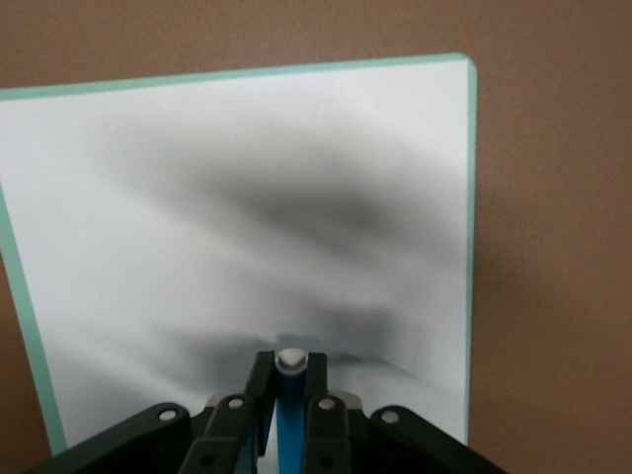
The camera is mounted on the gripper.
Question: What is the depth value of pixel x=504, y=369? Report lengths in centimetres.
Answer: 18.6

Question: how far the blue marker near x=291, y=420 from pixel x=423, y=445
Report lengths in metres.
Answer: 0.066

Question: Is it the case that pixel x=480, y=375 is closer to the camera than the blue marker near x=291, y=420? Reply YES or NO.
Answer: NO

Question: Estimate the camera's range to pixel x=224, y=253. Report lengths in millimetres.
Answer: 178

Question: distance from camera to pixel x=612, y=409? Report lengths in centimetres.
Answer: 18.9

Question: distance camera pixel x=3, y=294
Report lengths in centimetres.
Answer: 18.9

